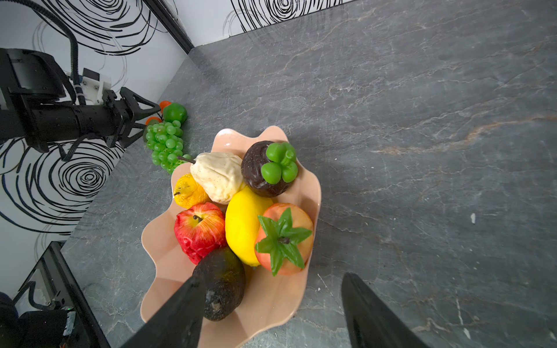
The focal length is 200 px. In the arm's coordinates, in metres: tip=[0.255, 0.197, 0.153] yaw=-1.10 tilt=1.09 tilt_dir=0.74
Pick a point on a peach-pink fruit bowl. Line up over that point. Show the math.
Peach-pink fruit bowl: at (159, 241)
Where the gripper would land: (331, 293)
Gap right in the picture ≈ -0.217 m
Gap up in the picture ≈ 0.062 m
Picture right, in the arm's axes = (cos(yaw), sin(yaw)) = (cos(-1.10), sin(-1.10)) = (0.454, -0.891)
Picture up, in the arm's axes = (-sin(yaw), cos(yaw)) = (0.891, 0.454)
Move = gap right × picture right + gap up × picture up = -0.217 × (0.454, -0.891) + 0.062 × (0.891, 0.454) = (-0.043, 0.221) m
New position = tip + move = (0.255, 0.197) + (-0.043, 0.221) = (0.212, 0.418) m
Distance to move = √((-0.043)² + 0.221²) = 0.225 m
Already lined up (within 0.02 m)? 0.225 ≥ 0.02, so no
